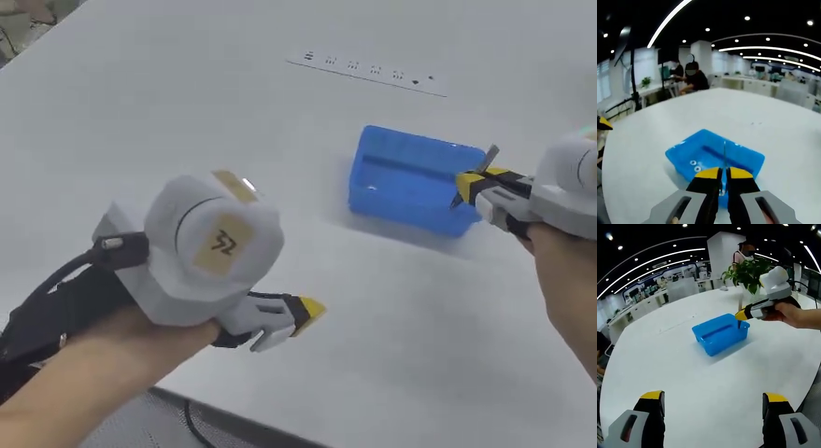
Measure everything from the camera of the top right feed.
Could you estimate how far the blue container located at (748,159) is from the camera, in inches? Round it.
7 in

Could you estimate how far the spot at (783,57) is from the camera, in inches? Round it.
117 in

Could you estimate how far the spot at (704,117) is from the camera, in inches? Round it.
17 in

